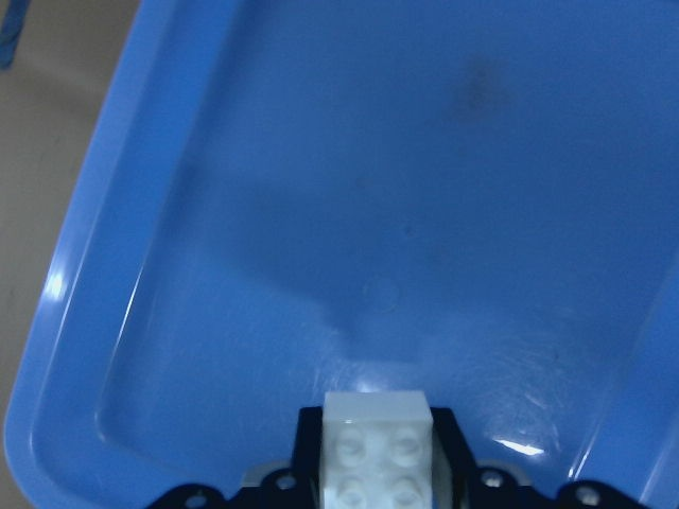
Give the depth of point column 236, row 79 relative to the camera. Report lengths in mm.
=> Somewhere near 214mm.
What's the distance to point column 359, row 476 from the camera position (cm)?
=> The depth is 14cm.
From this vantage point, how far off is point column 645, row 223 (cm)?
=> 21cm, roughly.
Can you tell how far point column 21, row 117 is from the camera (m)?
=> 0.24m, roughly.
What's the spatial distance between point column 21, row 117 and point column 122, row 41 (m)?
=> ~0.06m
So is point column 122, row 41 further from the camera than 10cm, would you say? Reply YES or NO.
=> YES
